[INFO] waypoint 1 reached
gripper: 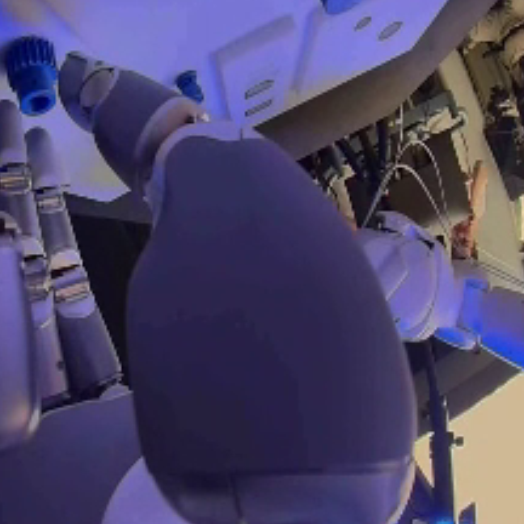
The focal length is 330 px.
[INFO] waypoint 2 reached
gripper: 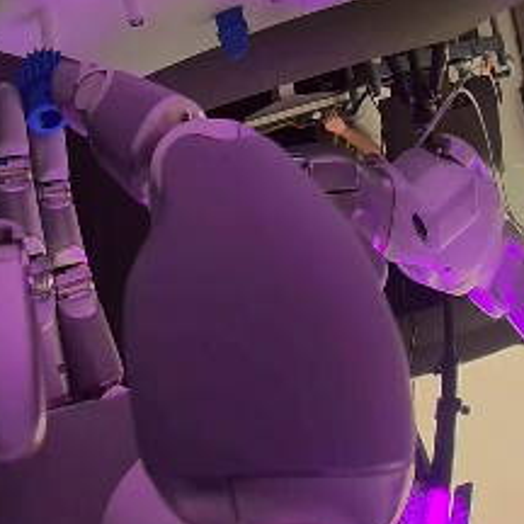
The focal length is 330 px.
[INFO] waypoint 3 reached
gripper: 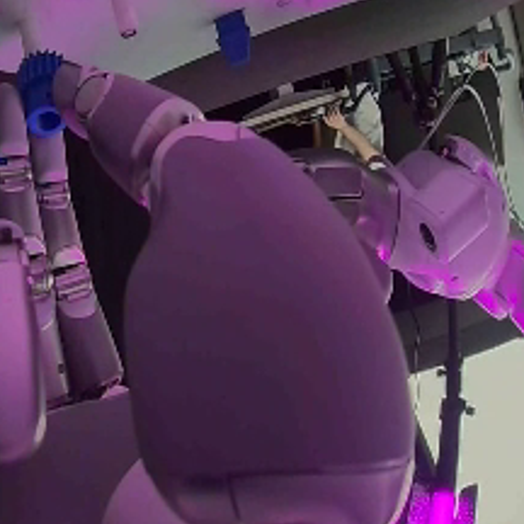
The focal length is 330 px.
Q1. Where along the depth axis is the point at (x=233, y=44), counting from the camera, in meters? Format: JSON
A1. {"answer_m": 0.180}

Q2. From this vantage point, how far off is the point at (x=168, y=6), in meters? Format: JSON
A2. {"answer_m": 0.138}

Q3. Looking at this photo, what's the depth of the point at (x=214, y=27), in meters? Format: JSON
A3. {"answer_m": 0.191}

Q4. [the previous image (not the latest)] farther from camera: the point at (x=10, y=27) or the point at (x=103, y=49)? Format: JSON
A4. {"answer": "point at (x=103, y=49)"}

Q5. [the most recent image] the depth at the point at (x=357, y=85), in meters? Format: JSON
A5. {"answer_m": 1.352}

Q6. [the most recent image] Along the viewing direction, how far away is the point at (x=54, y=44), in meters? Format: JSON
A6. {"answer_m": 0.121}

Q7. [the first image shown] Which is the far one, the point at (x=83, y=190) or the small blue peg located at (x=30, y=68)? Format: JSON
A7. {"answer": "point at (x=83, y=190)"}

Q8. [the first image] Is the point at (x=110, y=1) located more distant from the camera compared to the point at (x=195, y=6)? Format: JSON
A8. {"answer": false}

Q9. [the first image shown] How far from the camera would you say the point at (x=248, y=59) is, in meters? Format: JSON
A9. {"answer_m": 0.189}

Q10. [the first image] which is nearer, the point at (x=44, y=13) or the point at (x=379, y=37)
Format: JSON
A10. {"answer": "point at (x=44, y=13)"}

